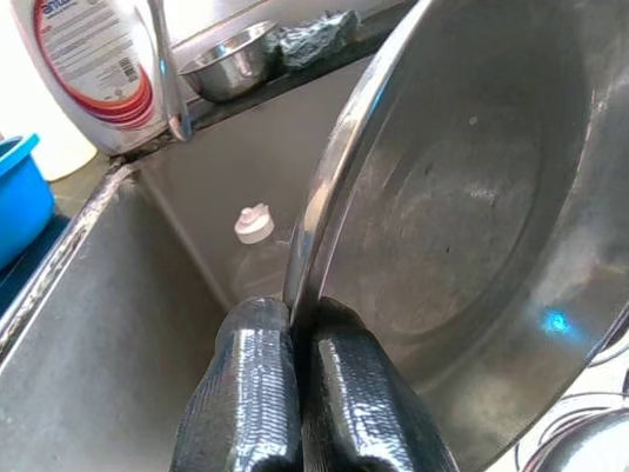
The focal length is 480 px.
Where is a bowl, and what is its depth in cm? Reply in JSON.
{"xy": [235, 65], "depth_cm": 35.9}
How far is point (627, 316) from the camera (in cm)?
17.2
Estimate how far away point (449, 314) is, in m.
0.165
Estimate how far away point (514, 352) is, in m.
0.178
